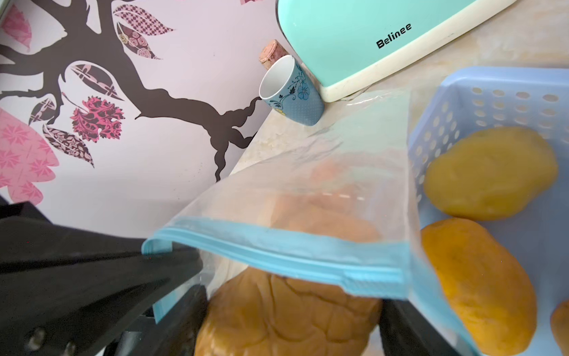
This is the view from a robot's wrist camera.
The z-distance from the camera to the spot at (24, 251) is 97 millimetres.
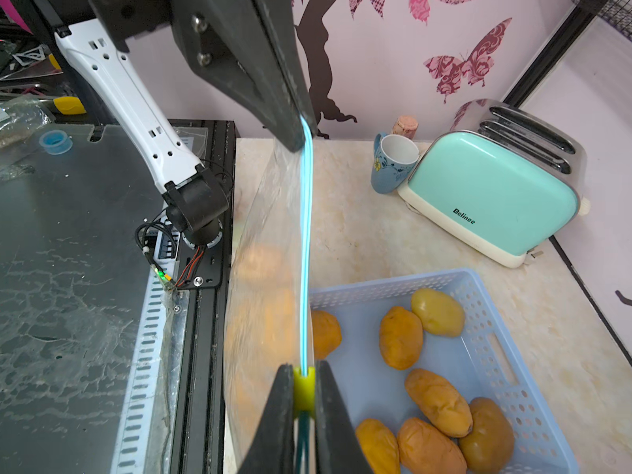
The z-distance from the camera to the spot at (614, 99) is 531 millimetres.
